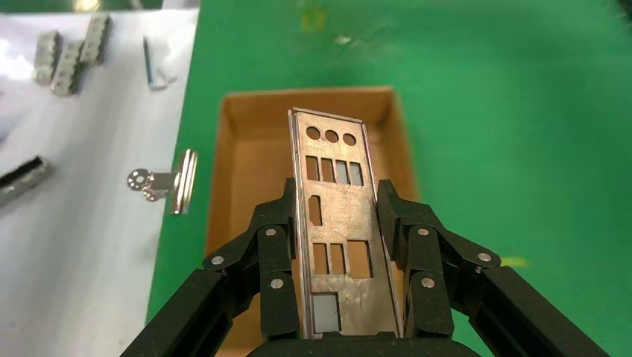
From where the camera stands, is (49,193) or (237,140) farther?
(49,193)

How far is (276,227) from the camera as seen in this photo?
12.1 centimetres

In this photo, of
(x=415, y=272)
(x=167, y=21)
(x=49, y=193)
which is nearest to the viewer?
(x=415, y=272)

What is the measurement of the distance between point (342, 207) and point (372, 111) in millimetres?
217

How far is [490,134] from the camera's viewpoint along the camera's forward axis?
0.366 meters

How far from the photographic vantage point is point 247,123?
1.183ft

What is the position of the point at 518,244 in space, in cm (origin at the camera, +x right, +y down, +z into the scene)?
(19.7, 6.1, 31.4)

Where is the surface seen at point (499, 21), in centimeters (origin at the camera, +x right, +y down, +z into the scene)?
(25.1, -22.2, 44.1)

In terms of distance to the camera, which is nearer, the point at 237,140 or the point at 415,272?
the point at 415,272

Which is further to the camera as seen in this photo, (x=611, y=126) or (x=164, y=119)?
(x=164, y=119)

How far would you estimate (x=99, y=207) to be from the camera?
1.436 feet

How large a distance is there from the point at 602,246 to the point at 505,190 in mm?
101

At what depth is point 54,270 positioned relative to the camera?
15.59 inches

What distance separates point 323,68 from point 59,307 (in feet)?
1.396

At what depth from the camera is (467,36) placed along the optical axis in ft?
1.410

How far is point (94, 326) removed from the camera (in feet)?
1.207

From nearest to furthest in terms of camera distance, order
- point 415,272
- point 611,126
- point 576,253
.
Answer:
1. point 415,272
2. point 576,253
3. point 611,126

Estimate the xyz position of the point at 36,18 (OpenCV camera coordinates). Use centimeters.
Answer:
(-53.7, -31.5, 61.7)

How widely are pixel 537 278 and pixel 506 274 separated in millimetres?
258

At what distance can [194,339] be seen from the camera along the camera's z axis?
0.089 metres

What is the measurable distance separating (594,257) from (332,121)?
307mm

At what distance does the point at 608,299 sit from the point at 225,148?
1.281 ft

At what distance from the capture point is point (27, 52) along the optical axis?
1.872ft
